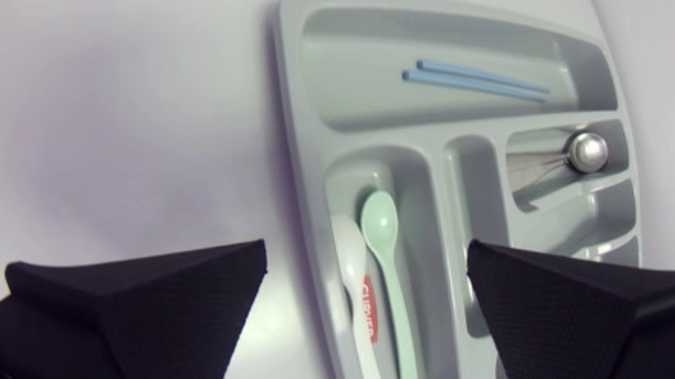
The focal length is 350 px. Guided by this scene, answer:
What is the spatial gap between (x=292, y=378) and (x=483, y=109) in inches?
9.33

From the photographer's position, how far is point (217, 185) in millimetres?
174

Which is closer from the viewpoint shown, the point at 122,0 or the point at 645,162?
the point at 122,0

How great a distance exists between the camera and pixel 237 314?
0.09 m

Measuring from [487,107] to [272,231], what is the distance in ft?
0.64

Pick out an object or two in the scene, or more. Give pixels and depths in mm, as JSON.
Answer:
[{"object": "white spoon", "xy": [361, 317], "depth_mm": 193}, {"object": "mint-green spoon", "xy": [381, 223], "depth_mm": 198}]

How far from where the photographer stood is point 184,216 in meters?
0.17

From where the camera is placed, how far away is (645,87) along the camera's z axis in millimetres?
391

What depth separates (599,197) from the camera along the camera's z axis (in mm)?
301

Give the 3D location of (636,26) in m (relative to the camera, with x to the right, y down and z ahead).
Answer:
(0.496, -0.264, 0.370)

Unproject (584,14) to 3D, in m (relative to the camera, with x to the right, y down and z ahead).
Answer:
(0.375, -0.264, 0.383)

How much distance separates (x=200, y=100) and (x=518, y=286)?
16.9 cm

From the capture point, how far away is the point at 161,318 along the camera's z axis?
2.21 inches

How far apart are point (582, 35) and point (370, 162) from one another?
0.889 ft

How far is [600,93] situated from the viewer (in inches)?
11.50

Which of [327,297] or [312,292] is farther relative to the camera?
[312,292]

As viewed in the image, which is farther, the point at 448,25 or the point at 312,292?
the point at 448,25

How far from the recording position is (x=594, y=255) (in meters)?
0.26
